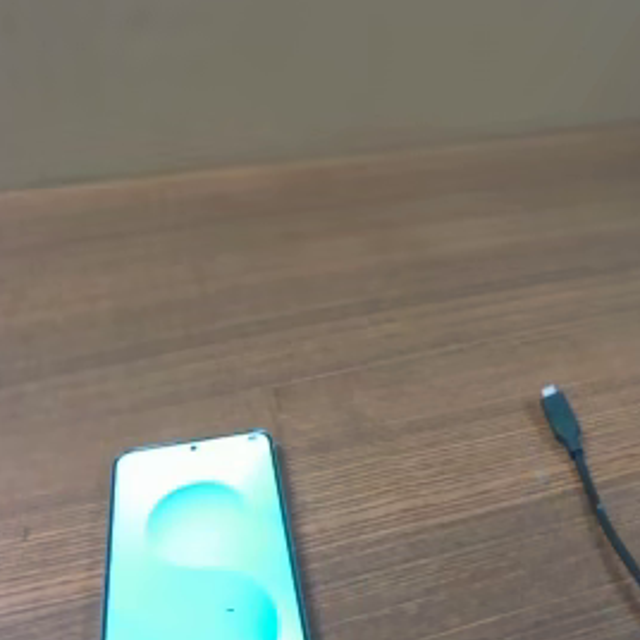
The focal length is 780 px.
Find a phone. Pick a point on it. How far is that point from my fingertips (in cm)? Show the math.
Where the fingertips would meet: at (361, 512), depth ~ 9.5 cm
Phone: at (206, 595), depth ~ 27.5 cm
Forward = object depth - fingertip depth = 27.5 - 9.5 = 18.0 cm
Right of the fingertips ~ -5.7 cm
Down from the fingertips ~ 9.4 cm
Distance = sqrt(forward**2 + right**2 + down**2) = sqrt(18.0**2 + (-5.7)**2 + 9.4**2) = 21.1 cm
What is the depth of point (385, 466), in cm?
34.3
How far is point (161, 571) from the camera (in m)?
0.284
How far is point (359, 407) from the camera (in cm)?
37.6
